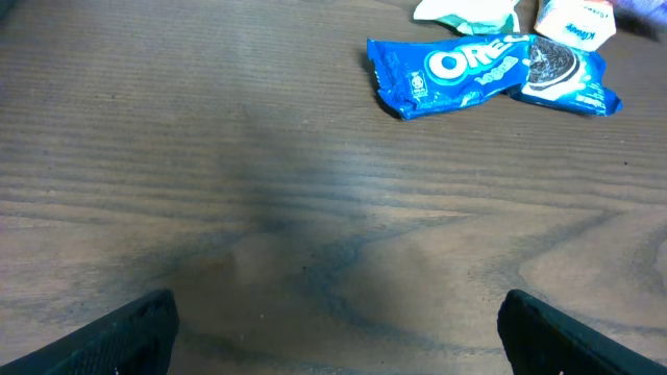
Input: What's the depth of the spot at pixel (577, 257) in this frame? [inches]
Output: 8.1 in
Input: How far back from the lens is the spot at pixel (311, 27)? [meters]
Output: 0.248 m
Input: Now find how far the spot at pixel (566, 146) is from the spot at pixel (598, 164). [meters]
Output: 0.026 m
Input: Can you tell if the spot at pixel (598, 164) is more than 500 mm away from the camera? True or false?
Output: False
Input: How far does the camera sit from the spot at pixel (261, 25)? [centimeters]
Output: 24.0 cm
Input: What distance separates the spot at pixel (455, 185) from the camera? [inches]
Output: 8.4 in
